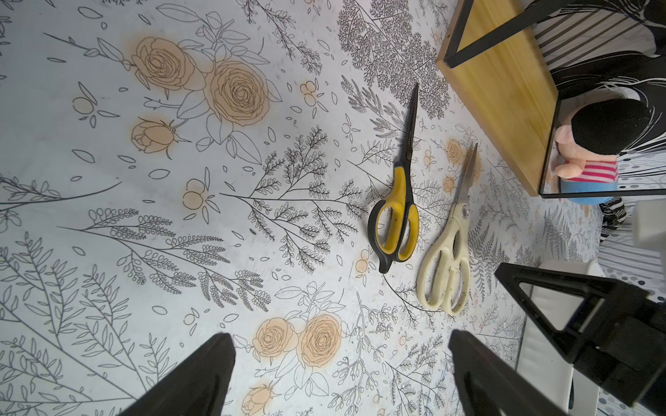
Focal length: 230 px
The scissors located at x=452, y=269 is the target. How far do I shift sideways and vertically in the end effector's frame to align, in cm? 13.0 cm to the right and 8.8 cm down
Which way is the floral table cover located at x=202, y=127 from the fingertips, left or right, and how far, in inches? 3.2 in to the left
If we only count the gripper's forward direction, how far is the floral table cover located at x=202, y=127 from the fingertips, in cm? 8.5 cm
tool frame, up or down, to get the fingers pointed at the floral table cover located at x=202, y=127 up
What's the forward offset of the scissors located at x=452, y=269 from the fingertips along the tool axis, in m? 0.145 m
